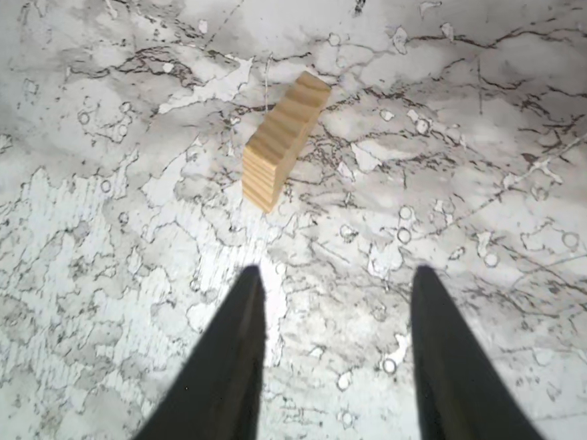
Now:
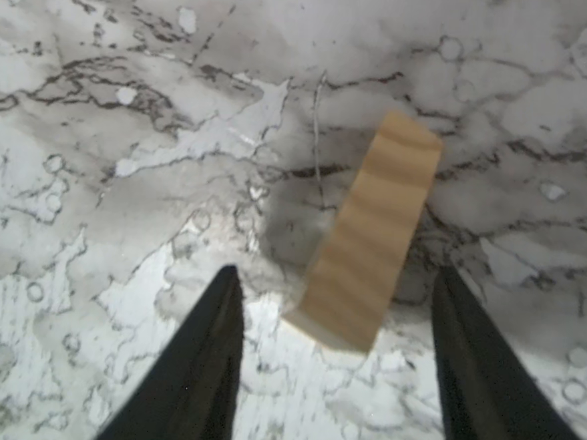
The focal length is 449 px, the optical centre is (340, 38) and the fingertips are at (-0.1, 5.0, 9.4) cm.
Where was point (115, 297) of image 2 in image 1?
[151, 187]
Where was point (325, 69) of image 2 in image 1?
[272, 51]
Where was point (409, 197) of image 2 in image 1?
[308, 111]
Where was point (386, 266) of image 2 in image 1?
[288, 137]
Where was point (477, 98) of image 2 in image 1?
[347, 65]
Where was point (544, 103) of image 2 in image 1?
[381, 67]
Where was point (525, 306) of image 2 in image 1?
[376, 183]
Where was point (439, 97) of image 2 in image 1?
[329, 65]
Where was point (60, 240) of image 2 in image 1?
[123, 152]
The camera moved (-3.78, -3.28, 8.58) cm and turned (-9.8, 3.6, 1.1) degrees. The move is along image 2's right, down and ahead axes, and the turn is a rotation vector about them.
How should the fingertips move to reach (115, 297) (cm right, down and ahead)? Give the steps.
In image 1: (151, 187)
Lens distortion: small
With the camera's turn undone = (151, 187) rotated by (9.8, -3.6, -1.1) degrees = (128, 112)
Shift in y = 112 - 297 = -185 px
Pixels from centre = 112 - 38 = 74 px
Depth = (focal length * move down - pixels from centre * move ahead) / shift = (449 * (-3.28) - 74 * 8.58) / (-185) = (-1472.72 - 634.92) / (-185) = -2107.64 / (-185) = 11.4 cm
Right of the camera ≈ -5.7 cm
Down from the camera ≈ 6.2 cm
From the fingertips = (right, down, depth) - fingertips = (-5.7, 6.2, 11.4) - (-0.1, 5.0, 9.4) = (-5.6, 1.2, 2.0) cm
Between the fingers? no
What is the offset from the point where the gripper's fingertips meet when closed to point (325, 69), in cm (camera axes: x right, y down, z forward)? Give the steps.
In image 1: (272, 51)
Lens distortion: small
With the camera's turn undone = (272, 51) rotated by (9.8, -3.6, -1.1) degrees = (241, -25)
Shift in y = -25 - 69 = -94 px
Pixels from centre = -25 - 38 = -63 px
Depth = (focal length * move down - pixels from centre * move ahead) / shift = (449 * (-3.28) - (-63) * 8.58) / (-94) = (-1472.72 - (-540.54)) / (-94) = -932.18 / (-94) = 9.9 cm
Right of the camera = (x - centre x) * depth / focal length = (325 - 340) * 9.9 / 449 = -0.3 cm
Down from the camera = (y - centre y) * depth / focal length = (69 - 38) * 9.9 / 449 = 0.7 cm
From the fingertips = (right, down, depth) - fingertips = (-0.3, 0.7, 9.9) - (-0.1, 5.0, 9.4) = (-0.2, -4.3, 0.5) cm
Between the fingers? no
